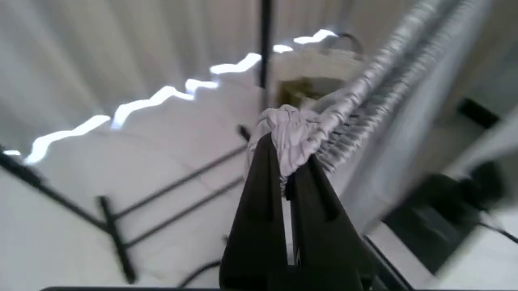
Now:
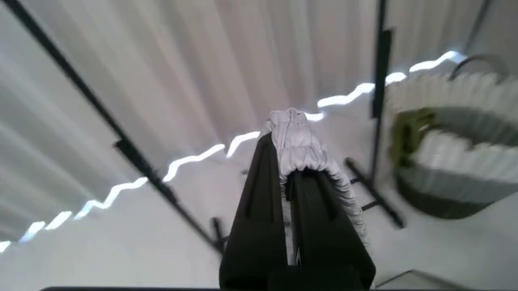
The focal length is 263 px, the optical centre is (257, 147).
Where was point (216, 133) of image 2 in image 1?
[96, 103]
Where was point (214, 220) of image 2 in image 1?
[102, 199]
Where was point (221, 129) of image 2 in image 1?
[102, 98]
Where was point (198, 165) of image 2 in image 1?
[77, 140]
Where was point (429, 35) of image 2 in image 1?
[309, 12]
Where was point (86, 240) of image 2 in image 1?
out of view
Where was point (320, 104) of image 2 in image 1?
[213, 72]
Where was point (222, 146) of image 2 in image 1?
[108, 118]
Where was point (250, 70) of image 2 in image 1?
[133, 30]
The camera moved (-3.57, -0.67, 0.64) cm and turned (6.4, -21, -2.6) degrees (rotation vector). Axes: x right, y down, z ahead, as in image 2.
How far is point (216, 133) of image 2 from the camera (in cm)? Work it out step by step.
In image 1: (96, 103)
Lens distortion: small
Corrected for the turn = (96, 103) rotated by (-6.4, 21, 2.6) degrees = (211, 133)
Parallax in x = 211 - 216 = -5 px, too small to triangulate
Estimated depth ≈ 145.6 cm
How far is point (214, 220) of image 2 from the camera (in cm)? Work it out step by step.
In image 1: (102, 199)
Lens distortion: small
Corrected for the turn = (102, 199) rotated by (-6.4, 21, 2.6) degrees = (208, 217)
Parallax in x = 208 - 214 = -6 px, too small to triangulate
Estimated depth ≈ 125.3 cm
